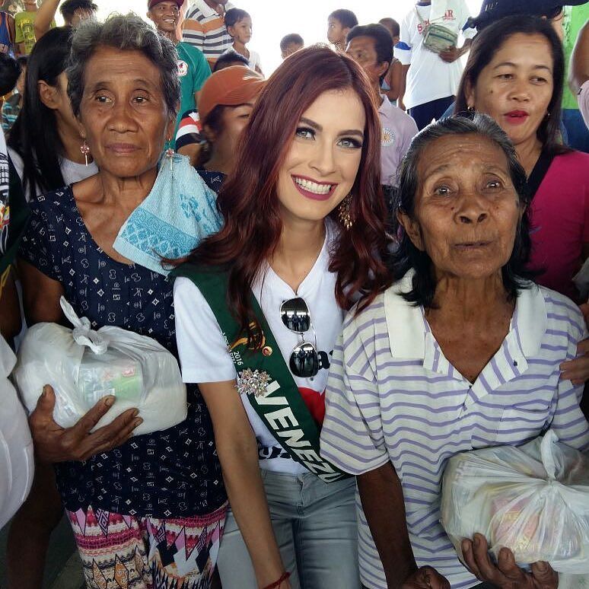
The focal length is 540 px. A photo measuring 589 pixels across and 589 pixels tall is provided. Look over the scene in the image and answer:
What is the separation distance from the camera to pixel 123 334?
5.32ft

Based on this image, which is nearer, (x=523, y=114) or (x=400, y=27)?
(x=523, y=114)

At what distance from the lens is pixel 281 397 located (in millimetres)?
1696

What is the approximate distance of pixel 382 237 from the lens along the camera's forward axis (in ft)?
6.20

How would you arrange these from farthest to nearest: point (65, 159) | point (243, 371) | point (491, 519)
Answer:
point (65, 159), point (243, 371), point (491, 519)

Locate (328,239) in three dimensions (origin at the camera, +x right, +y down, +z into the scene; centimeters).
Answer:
(12, -19, 188)

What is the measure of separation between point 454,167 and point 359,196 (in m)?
0.45

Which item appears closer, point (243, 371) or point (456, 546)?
point (456, 546)

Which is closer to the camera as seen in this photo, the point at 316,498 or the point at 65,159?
the point at 316,498

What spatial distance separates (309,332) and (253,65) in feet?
19.5

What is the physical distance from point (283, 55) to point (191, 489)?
25.9 ft

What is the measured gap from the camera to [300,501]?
184 centimetres

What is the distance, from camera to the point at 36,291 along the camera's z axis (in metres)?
1.69

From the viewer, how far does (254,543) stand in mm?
1687

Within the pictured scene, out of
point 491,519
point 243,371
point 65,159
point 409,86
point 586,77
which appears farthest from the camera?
point 409,86

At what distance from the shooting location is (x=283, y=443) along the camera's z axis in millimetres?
1760

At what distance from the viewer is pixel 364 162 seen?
1824mm

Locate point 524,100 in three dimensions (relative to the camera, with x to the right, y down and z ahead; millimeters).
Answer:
(896, -757, 2107)

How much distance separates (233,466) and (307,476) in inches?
11.3

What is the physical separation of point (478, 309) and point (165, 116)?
3.93 ft

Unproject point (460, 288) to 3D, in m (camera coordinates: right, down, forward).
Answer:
(0.47, -0.02, 1.54)

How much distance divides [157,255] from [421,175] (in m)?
0.84

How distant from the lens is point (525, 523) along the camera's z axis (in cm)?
122
